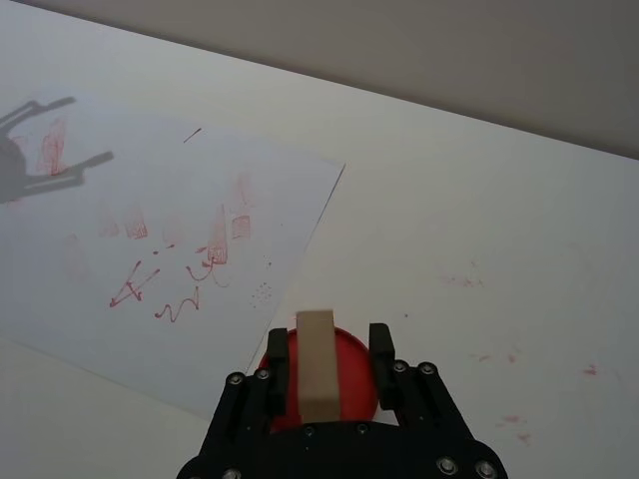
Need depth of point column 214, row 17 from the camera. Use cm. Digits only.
39.8
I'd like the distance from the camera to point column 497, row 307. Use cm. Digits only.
24.7
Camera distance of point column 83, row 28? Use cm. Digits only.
42.2
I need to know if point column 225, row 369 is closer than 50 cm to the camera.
yes
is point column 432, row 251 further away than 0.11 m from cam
yes
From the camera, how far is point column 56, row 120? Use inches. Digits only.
13.3
